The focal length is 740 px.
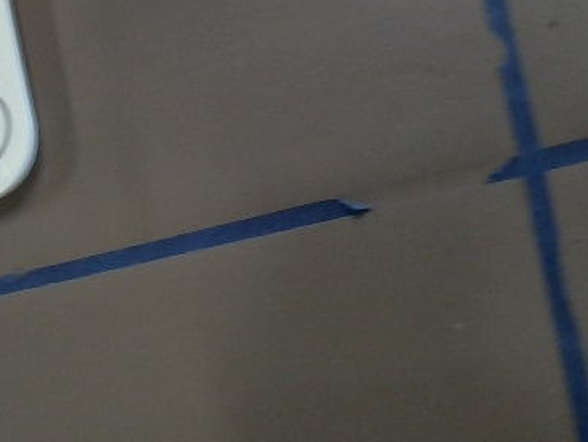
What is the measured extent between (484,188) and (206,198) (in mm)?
131

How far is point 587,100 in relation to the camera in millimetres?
335

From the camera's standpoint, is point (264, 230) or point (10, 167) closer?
point (264, 230)

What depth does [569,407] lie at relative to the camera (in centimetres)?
33.4

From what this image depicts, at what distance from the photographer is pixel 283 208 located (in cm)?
35.9

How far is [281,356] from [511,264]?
0.113m

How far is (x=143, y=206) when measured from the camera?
373mm

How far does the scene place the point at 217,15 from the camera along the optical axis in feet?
1.204

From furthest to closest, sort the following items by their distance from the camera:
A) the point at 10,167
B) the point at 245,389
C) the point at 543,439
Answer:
1. the point at 10,167
2. the point at 245,389
3. the point at 543,439

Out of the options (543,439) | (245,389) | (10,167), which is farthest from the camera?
(10,167)

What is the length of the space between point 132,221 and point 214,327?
68 millimetres

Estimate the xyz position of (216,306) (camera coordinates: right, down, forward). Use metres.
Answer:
(-0.039, 0.042, 0.365)

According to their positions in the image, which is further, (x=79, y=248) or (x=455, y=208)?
(x=79, y=248)

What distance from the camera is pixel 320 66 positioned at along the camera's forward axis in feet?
1.171

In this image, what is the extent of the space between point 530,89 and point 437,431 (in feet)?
0.521

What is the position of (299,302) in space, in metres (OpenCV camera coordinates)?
(0.002, 0.039, 0.357)

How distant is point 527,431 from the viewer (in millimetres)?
337

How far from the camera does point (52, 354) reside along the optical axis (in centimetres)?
38.1

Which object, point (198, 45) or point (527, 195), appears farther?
point (198, 45)

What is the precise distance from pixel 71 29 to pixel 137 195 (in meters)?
0.096

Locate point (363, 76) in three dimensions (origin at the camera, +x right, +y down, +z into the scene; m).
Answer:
(0.032, -0.068, 0.353)

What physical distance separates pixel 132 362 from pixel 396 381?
131mm

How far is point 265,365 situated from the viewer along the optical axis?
1.179 ft
